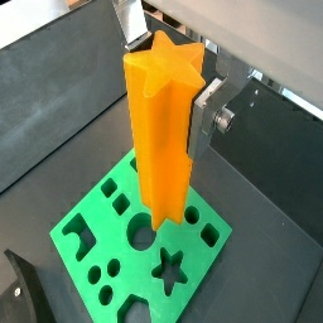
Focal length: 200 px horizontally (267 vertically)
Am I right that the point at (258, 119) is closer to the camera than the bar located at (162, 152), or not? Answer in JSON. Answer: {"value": false}
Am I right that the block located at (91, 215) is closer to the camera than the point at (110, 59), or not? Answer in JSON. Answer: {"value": true}
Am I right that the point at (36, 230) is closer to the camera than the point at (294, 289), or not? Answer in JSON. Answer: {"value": false}
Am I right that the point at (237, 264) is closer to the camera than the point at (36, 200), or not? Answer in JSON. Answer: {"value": true}
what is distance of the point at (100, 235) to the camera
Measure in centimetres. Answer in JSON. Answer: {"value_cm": 34.4}
